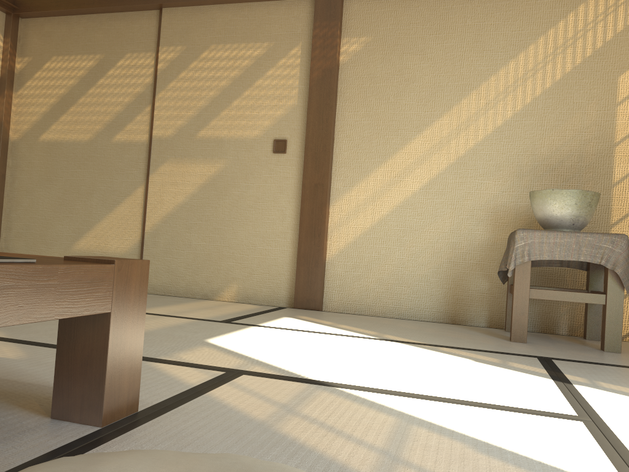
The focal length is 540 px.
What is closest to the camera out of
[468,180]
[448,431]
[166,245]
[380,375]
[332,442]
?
[332,442]

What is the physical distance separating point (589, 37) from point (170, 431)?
3.46m

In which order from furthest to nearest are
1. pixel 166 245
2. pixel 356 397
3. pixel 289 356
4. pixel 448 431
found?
pixel 166 245 > pixel 289 356 > pixel 356 397 > pixel 448 431

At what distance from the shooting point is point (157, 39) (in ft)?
14.0

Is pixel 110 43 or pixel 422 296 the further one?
pixel 110 43

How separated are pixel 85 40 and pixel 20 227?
1650 mm

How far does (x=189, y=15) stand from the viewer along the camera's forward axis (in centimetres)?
420

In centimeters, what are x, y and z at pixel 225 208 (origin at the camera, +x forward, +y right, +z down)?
(404, -66, -20)

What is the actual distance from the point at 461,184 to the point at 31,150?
3.51m

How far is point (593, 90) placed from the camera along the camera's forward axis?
339cm

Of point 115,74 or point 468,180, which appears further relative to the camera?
point 115,74

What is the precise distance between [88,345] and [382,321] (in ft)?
7.79

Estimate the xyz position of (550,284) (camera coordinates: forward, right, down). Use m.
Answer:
(3.40, 1.47, 0.30)

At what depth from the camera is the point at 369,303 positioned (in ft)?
12.2

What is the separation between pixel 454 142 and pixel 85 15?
3192 mm

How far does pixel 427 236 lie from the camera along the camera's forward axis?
11.9 ft

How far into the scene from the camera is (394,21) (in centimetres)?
375

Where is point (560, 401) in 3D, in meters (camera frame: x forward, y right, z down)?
(1.63, 0.74, 0.49)

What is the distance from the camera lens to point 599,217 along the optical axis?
3.34 m

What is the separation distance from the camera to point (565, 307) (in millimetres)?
3371

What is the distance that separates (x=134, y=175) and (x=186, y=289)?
1.01 metres

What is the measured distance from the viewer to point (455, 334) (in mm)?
2996

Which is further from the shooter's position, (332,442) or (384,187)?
(384,187)
